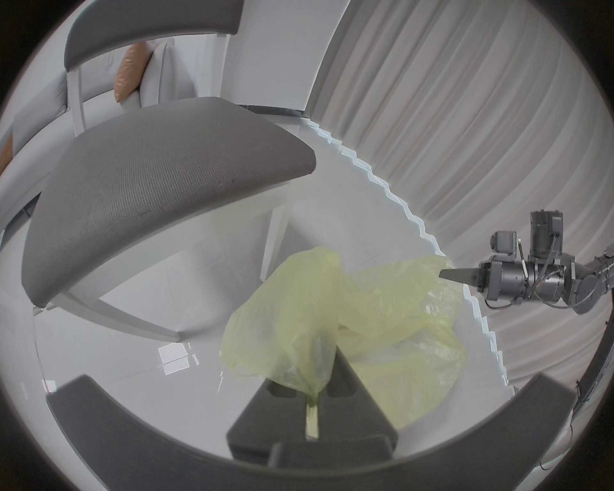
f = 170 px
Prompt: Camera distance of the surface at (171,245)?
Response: The surface at (171,245) sits about 14.9 cm away.

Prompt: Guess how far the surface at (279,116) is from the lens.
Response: Estimated at 150.1 cm.

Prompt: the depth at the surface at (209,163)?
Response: The surface at (209,163) sits about 13.8 cm away.

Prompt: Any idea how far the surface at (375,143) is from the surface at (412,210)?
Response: I'd say 64.2 cm.

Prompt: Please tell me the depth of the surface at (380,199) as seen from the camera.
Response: It's about 112.9 cm away.

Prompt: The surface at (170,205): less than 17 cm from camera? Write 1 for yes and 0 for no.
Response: 1

